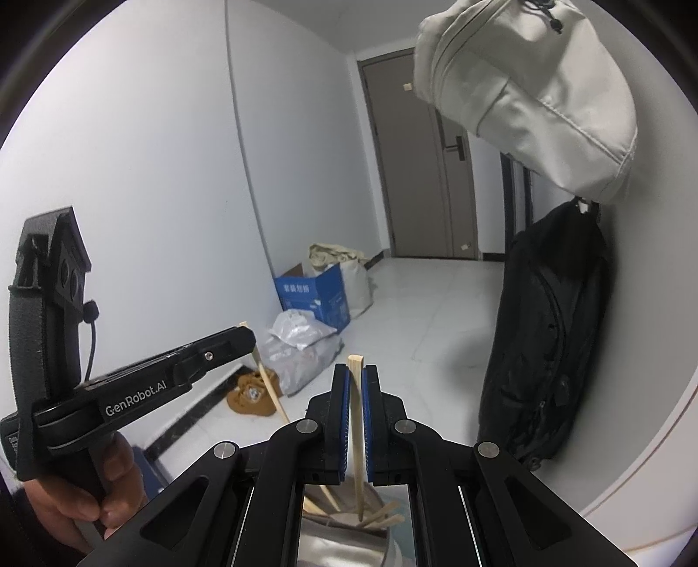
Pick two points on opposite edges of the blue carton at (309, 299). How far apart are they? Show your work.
Physical size ≈ 34.7 cm
Opposite edges: (282, 304), (344, 293)
Size in the image = √((344 - 282)² + (304 - 293)²) = 63 px
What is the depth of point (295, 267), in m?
1.523
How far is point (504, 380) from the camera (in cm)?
31.2
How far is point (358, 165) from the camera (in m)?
2.085
